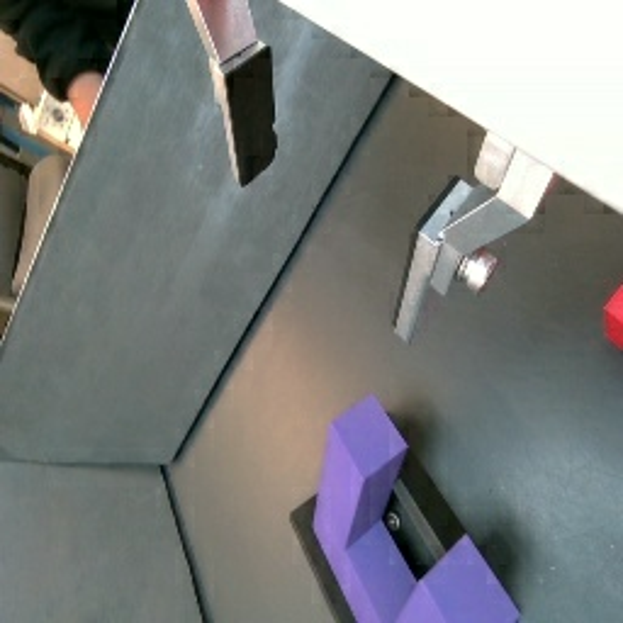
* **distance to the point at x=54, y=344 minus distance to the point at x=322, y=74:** 74 mm
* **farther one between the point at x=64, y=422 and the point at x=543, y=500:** the point at x=64, y=422
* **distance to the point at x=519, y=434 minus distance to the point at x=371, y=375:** -67 mm
